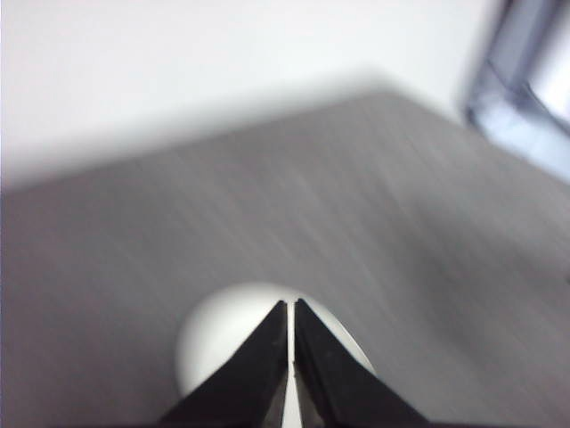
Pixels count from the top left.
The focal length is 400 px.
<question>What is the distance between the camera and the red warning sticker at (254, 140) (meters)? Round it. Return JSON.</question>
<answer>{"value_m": null}</answer>
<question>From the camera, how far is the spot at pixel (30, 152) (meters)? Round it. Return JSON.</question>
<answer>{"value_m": 0.64}</answer>
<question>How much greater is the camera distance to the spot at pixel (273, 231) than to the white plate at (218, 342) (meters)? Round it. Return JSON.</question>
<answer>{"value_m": 0.17}</answer>
